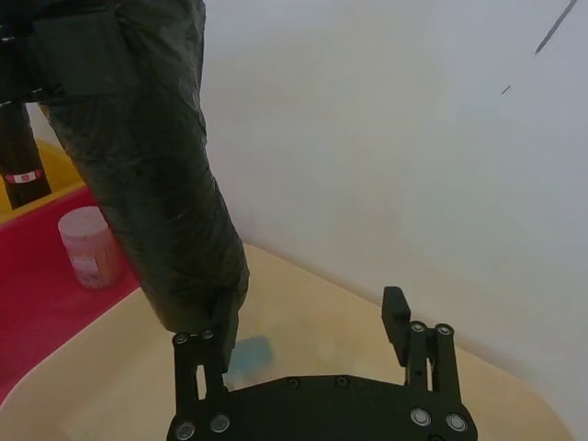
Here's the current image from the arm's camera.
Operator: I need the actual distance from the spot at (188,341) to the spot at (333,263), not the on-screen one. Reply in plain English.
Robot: Straight line: 22.6 centimeters.
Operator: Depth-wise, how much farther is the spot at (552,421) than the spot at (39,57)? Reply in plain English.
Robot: 17.7 centimeters behind.
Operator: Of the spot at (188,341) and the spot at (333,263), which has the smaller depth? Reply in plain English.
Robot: The spot at (188,341).
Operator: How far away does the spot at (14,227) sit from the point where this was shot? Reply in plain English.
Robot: It's 36.5 centimeters away.
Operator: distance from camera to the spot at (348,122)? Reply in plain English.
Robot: The camera is 27.9 centimeters from the spot at (348,122).
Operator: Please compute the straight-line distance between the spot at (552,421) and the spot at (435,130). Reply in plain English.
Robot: Close to 23.4 centimeters.
